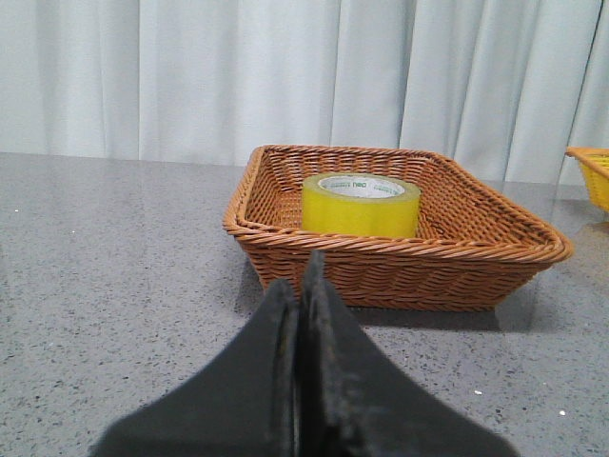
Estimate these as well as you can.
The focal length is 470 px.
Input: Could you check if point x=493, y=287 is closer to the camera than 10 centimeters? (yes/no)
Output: No.
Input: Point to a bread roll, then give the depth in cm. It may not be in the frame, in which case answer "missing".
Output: missing
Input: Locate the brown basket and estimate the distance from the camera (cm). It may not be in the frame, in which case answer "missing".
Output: x=400, y=271, 31 centimeters
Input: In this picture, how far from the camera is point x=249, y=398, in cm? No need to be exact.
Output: About 6 centimeters.
